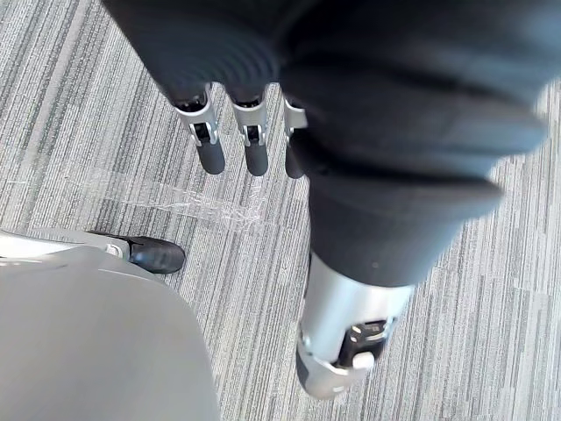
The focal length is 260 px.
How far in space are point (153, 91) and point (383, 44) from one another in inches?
25.51

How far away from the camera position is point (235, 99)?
123 mm

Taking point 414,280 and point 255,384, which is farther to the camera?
point 255,384

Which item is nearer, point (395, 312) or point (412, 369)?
point (395, 312)

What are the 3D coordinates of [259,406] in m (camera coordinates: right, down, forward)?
(-0.069, 0.433, 0.615)

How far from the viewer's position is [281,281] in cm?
65.2

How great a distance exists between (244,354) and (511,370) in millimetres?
1171

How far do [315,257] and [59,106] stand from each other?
2.167ft

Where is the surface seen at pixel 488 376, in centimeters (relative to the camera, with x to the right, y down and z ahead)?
(75.7, 60.3, 101.5)

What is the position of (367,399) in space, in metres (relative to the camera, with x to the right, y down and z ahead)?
(0.215, 0.497, 0.734)

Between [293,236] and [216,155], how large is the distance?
512mm

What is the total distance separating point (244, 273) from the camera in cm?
61.5

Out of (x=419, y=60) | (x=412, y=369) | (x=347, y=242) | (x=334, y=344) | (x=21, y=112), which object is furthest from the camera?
(x=412, y=369)

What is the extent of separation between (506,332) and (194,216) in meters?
1.287

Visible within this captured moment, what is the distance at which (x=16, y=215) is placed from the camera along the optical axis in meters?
0.475

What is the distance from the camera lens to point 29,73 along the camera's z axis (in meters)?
0.493

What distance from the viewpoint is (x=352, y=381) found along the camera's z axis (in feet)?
0.339

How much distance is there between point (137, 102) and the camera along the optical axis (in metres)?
0.553

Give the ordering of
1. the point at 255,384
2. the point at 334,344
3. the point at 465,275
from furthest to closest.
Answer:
the point at 465,275, the point at 255,384, the point at 334,344

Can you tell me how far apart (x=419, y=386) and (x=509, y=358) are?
57.1cm

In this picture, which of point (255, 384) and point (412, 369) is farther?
point (412, 369)

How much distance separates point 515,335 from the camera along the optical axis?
1.125 metres

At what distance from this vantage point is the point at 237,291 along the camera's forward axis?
23.87 inches
